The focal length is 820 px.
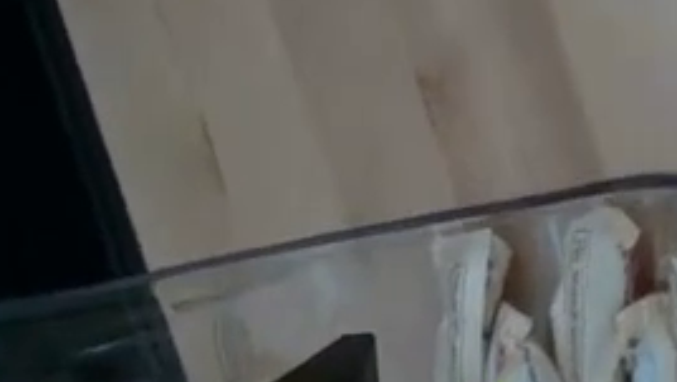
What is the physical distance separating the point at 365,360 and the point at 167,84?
25.5cm

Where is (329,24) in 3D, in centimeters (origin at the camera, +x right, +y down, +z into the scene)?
(-0.2, -5.6, 28.5)

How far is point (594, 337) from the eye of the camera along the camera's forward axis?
21.6cm

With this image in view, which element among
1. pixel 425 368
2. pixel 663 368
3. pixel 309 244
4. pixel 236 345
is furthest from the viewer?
pixel 236 345

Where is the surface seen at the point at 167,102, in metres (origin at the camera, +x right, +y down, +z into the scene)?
(-0.064, -0.034, 0.335)

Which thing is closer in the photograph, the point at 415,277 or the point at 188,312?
the point at 415,277

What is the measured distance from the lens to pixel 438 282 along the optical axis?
0.263m

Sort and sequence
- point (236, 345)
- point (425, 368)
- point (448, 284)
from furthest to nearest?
point (236, 345) > point (425, 368) > point (448, 284)

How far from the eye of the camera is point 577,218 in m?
0.235

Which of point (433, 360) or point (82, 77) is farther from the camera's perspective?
point (82, 77)

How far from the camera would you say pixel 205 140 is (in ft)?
1.067

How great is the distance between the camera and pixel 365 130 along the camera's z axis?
0.922 ft

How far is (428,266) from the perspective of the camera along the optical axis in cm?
27.1

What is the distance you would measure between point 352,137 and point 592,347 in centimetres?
11.1

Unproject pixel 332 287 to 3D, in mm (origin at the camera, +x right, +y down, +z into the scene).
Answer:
(-1, 34, 296)

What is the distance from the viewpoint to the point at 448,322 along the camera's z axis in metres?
0.253

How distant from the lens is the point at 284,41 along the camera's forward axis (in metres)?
0.297

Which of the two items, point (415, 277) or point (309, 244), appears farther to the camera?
point (309, 244)

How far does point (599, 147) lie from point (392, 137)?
71 millimetres

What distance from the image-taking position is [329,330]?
29.9 cm

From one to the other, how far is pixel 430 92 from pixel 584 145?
2.14 inches

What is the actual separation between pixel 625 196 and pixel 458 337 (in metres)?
0.065

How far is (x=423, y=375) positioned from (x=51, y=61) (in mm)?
210
